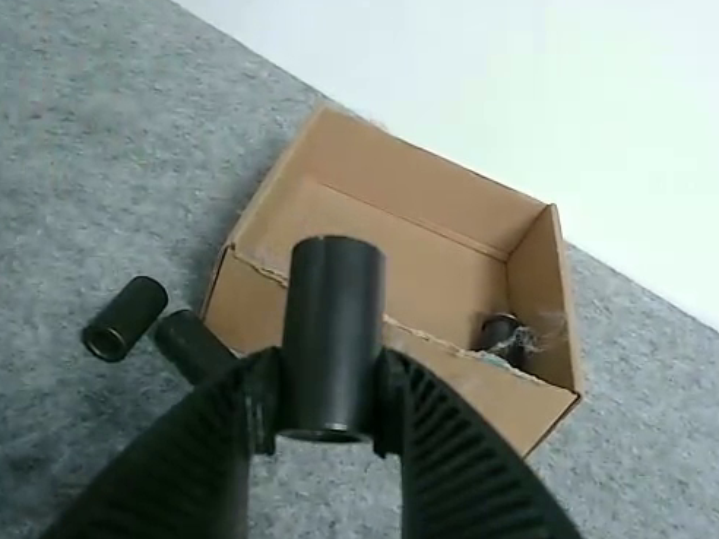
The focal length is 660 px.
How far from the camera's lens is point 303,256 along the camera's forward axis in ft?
0.46

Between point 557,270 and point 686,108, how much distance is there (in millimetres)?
161

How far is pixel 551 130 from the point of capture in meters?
0.44

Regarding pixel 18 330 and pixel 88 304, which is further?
pixel 88 304

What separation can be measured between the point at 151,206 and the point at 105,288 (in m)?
0.06

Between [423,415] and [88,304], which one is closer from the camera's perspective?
[423,415]

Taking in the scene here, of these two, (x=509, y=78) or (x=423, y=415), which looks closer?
(x=423, y=415)

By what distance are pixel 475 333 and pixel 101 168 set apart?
0.21 meters

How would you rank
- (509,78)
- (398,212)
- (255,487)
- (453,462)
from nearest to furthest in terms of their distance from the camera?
(453,462), (255,487), (398,212), (509,78)

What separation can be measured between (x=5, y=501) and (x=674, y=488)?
11.07 inches

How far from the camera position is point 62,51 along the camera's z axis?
406 mm

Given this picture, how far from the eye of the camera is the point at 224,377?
0.12 m

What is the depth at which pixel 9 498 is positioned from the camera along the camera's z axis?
20.4 centimetres

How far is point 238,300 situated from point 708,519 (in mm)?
237

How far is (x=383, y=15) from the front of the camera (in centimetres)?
46.0

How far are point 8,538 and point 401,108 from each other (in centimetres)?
37.4

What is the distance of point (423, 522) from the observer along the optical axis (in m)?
0.09

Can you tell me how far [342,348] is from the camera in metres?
0.13

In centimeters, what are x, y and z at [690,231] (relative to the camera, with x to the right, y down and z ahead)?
(21.8, -2.5, 43.4)

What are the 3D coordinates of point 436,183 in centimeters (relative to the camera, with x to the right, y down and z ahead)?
(4.5, -5.1, 38.5)

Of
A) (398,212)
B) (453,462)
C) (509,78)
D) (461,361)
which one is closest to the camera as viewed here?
(453,462)

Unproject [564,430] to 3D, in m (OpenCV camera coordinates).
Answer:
(0.098, 0.076, 0.318)

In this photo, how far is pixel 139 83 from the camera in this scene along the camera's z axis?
0.41 metres
